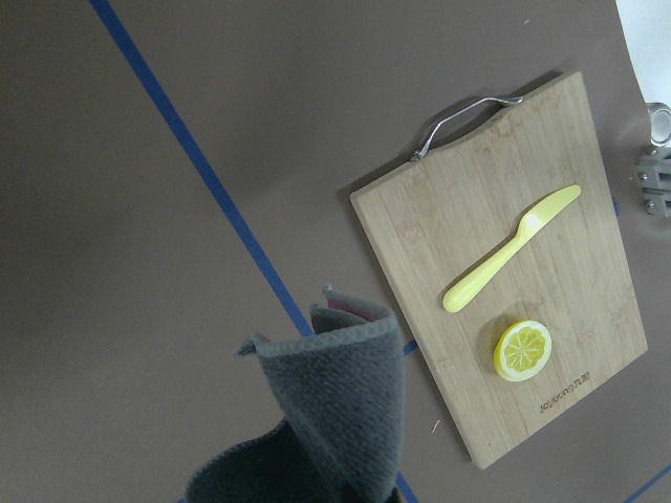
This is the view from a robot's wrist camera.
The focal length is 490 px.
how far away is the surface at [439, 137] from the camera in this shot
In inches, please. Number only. 16.3
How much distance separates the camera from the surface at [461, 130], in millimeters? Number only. 420
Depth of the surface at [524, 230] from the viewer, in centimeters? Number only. 44.3
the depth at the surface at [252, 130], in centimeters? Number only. 36.2
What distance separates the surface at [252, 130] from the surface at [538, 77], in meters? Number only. 0.262
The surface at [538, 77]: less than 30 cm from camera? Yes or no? No
